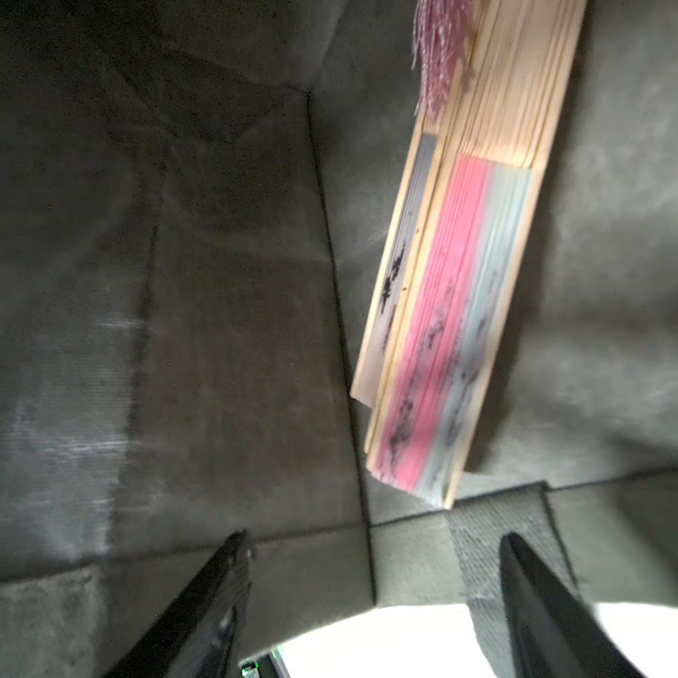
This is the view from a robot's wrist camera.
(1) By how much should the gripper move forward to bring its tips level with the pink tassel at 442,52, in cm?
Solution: 10.5 cm
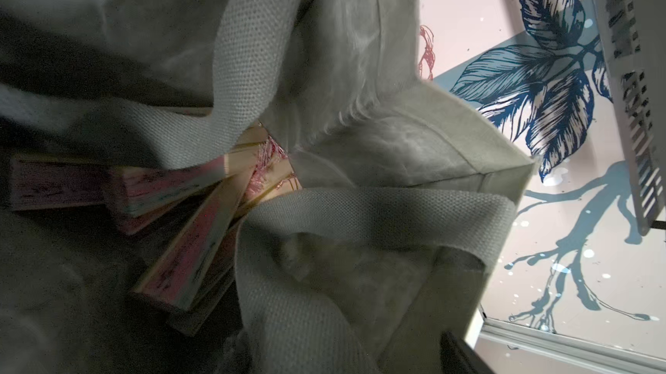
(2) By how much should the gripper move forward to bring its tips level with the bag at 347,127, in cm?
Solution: 10.9 cm
